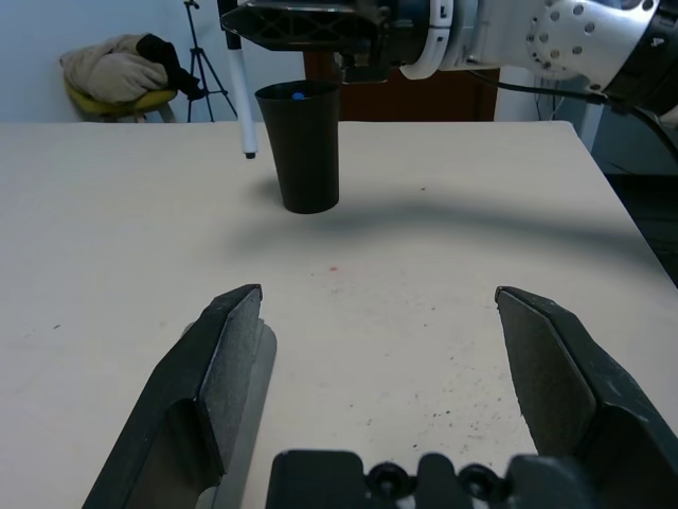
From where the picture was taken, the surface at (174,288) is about 33 cm away.
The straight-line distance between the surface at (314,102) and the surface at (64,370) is 27 cm.
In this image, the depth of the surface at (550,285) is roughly 29 cm.
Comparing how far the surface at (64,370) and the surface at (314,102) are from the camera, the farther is the surface at (314,102).
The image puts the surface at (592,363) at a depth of 8 cm.
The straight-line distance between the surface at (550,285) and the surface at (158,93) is 157 cm.
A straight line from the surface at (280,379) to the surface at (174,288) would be 13 cm long.
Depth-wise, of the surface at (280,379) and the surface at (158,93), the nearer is the surface at (280,379).
